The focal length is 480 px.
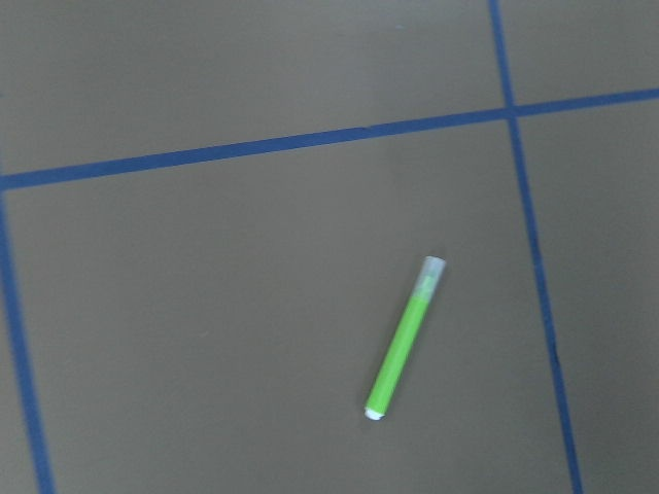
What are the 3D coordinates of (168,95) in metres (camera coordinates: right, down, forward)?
(-0.121, -0.115, 0.358)

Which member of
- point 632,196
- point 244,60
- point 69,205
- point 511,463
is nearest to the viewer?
point 69,205

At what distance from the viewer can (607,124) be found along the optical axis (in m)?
0.450

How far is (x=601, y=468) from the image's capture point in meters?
0.438

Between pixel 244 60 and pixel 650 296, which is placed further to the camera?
pixel 650 296

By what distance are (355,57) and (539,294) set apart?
261 millimetres

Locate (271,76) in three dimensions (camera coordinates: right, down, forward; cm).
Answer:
(-4.6, -13.6, 37.6)

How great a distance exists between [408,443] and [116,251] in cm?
27.4

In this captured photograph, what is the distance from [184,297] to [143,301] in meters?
0.029

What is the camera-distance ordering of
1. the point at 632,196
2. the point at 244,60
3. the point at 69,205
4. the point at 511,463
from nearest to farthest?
the point at 69,205
the point at 244,60
the point at 511,463
the point at 632,196

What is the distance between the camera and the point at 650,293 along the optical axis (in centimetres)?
45.5

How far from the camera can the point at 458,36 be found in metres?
0.416

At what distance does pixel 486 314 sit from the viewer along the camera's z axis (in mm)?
413

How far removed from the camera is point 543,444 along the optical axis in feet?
1.391

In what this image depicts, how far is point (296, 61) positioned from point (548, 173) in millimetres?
245

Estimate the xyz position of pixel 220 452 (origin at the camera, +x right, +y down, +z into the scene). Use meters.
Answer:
(-0.082, 0.153, 0.360)

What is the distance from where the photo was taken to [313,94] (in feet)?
1.259

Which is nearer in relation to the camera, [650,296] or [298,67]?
[298,67]

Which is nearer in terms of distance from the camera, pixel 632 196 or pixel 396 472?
pixel 396 472

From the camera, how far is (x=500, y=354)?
41.6cm

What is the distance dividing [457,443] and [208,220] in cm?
27.6

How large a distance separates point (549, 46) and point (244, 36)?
0.277m

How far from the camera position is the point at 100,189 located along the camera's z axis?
345 mm
